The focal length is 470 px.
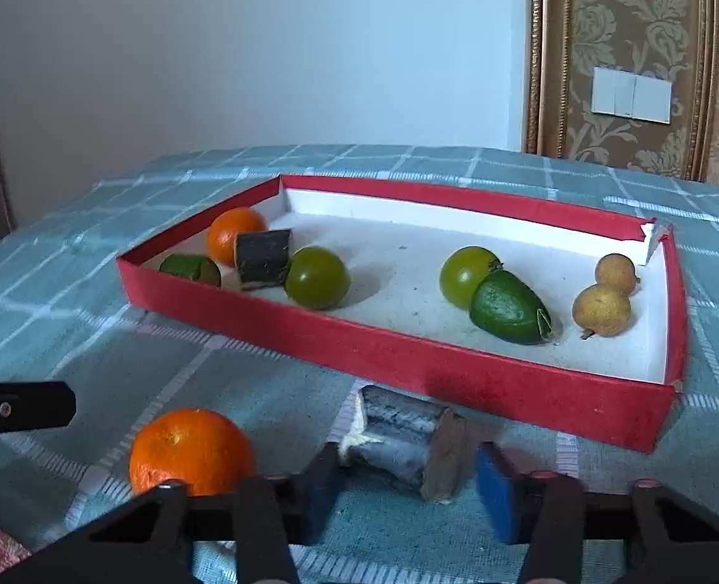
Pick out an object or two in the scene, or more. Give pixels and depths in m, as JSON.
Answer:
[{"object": "red box", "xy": [477, 372], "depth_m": 0.168}]

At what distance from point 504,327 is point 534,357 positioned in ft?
0.068

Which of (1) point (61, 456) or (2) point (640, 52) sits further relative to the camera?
(2) point (640, 52)

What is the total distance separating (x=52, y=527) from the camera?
137 millimetres

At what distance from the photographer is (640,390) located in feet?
0.452

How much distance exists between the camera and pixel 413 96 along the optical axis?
0.832 m

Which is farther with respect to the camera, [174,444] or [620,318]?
[620,318]

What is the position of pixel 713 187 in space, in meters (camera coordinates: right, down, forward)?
(0.466, -0.157, 0.489)

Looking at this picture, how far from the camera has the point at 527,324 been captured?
8.13 inches

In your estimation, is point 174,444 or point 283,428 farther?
point 283,428

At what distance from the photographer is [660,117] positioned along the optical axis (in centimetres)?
71.5

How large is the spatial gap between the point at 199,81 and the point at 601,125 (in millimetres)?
770

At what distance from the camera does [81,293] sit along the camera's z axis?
31.1 cm

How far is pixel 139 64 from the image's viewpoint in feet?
2.696

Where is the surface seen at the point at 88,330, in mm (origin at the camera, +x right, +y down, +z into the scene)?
(-173, 20, 263)

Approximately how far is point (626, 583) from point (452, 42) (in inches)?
35.41

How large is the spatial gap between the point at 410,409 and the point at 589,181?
0.457 meters

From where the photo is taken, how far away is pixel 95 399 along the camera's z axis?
20.5 cm
